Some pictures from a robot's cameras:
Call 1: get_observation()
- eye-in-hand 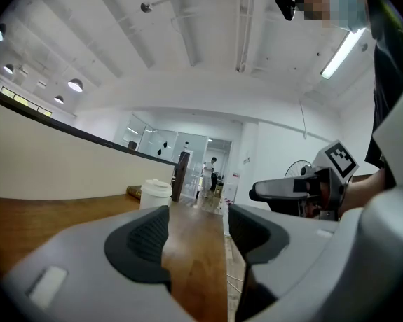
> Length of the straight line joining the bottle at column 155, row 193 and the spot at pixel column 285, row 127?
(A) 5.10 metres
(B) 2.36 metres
B
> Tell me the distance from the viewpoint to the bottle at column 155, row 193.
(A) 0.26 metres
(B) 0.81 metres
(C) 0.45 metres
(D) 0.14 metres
A
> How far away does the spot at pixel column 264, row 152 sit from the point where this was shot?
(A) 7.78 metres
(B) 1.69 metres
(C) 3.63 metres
B
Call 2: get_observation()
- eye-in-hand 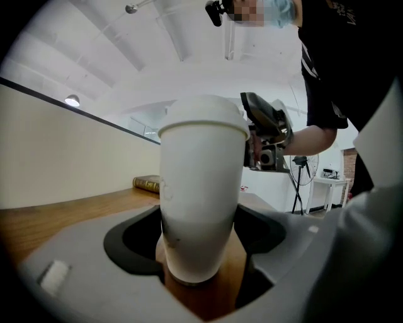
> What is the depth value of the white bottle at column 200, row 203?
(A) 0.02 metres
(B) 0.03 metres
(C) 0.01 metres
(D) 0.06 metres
D
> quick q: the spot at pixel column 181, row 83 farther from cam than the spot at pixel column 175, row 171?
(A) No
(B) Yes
B
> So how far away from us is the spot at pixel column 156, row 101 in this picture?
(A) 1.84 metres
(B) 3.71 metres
A
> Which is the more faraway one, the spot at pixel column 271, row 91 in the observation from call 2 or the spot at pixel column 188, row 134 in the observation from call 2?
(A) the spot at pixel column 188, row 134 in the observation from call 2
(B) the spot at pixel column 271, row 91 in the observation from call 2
B
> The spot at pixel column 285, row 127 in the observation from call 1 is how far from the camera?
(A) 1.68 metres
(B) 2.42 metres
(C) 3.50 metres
A
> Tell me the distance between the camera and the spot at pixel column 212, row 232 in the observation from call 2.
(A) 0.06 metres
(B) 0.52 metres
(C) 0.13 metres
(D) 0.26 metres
A
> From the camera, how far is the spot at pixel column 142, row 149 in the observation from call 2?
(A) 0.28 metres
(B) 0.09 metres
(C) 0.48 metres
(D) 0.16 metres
C
